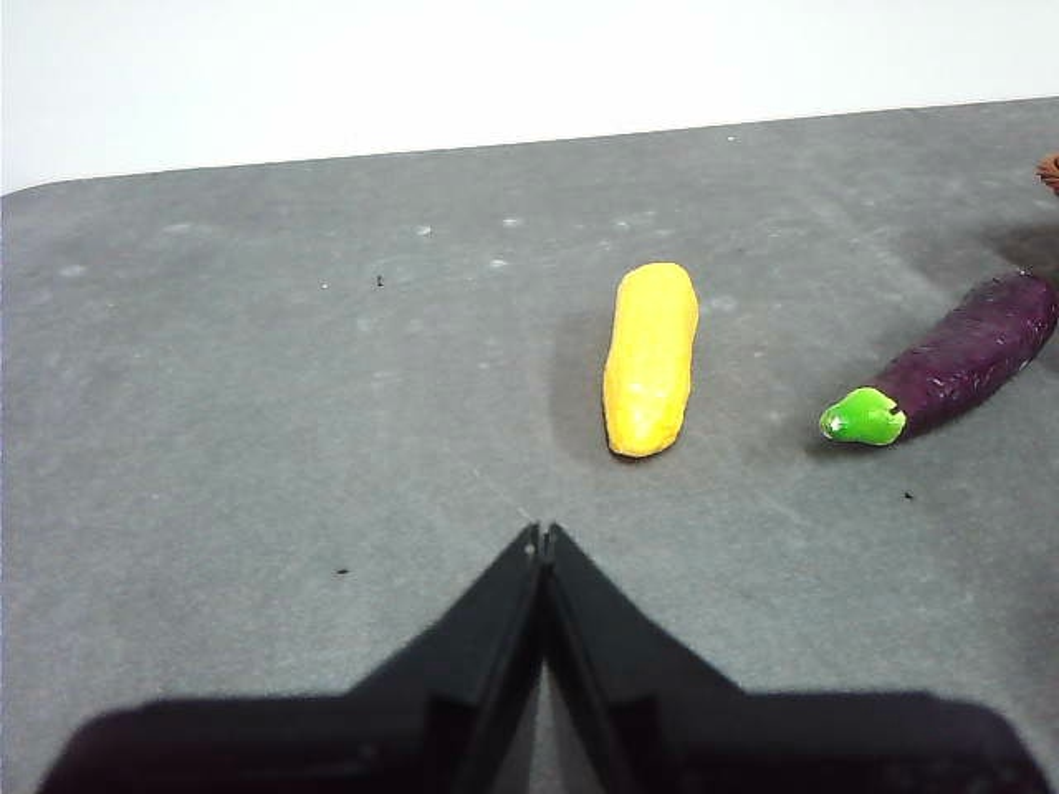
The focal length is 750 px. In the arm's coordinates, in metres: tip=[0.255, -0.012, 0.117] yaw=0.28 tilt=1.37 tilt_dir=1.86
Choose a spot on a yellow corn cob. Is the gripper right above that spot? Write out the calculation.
Yellow corn cob: pixel (656, 306)
Spot straight below the gripper: below the image
Offset right in the image ~ 0.051 m
Offset up in the image ~ 0.223 m
Image right, in the arm's axes = (cos(yaw), sin(yaw)) = (cos(0.28), sin(0.28)) = (0.961, 0.276)
Image up, in the arm's axes = (-sin(yaw), cos(yaw)) = (-0.276, 0.961)
Move = offset right * image right + offset up * image up = 0.051 * (0.961, 0.276) + 0.223 * (-0.276, 0.961) = (-0.013, 0.228) m
Goal = tip + move = (0.255, -0.012) + (-0.013, 0.228) = (0.242, 0.216) m
Distance to move = sqrt((-0.013)**2 + 0.228**2) = 0.228 m
Lined up (within 0.02 m)? 0.228 >= 0.02, so no
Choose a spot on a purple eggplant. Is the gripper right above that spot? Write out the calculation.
Purple eggplant: pixel (1005, 318)
Spot straight below the gripper: below the image
Offset right in the image ~ 0.205 m
Offset up in the image ~ 0.209 m
Image right, in the arm's axes = (cos(yaw), sin(yaw)) = (cos(0.28), sin(0.28)) = (0.961, 0.276)
Image up, in the arm's axes = (-sin(yaw), cos(yaw)) = (-0.276, 0.961)
Move = offset right * image right + offset up * image up = 0.205 * (0.961, 0.276) + 0.209 * (-0.276, 0.961) = (0.139, 0.257) m
Goal = tip + move = (0.255, -0.012) + (0.139, 0.257) = (0.394, 0.245) m
Distance to move = sqrt(0.139**2 + 0.257**2) = 0.292 m
Lined up (within 0.02 m)? 0.292 >= 0.02, so no
